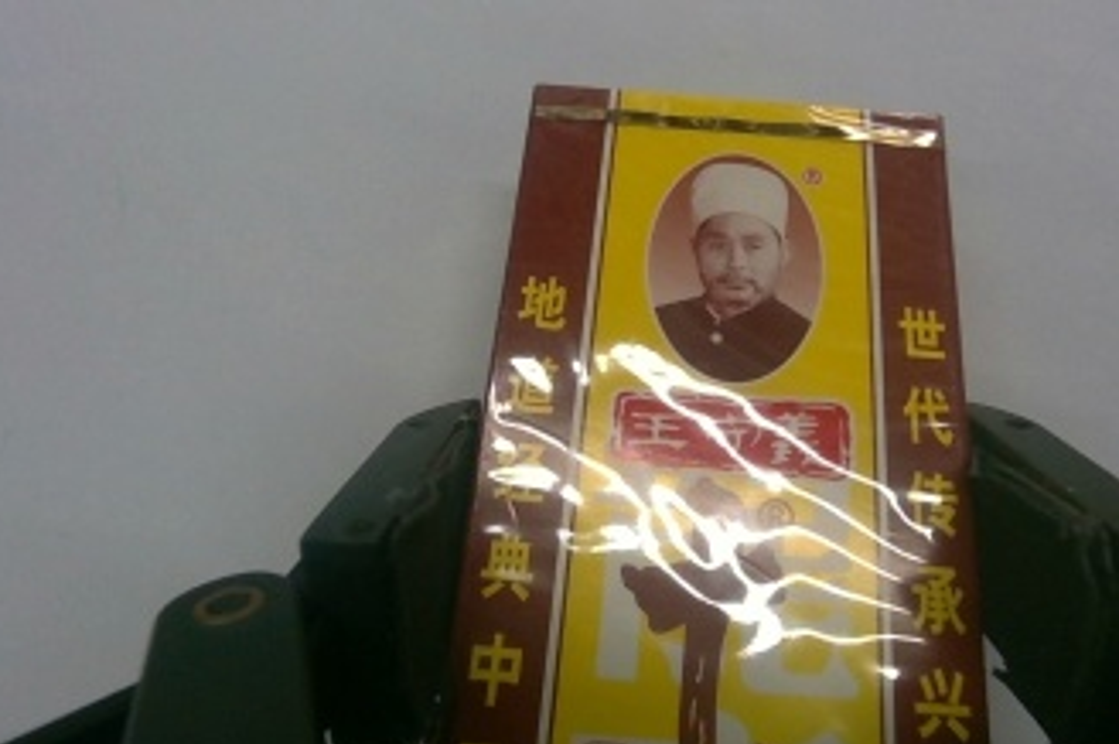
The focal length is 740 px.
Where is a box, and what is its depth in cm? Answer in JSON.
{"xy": [718, 629], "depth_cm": 7.1}
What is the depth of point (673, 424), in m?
0.078
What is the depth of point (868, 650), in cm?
7.1
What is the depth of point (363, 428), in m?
0.114
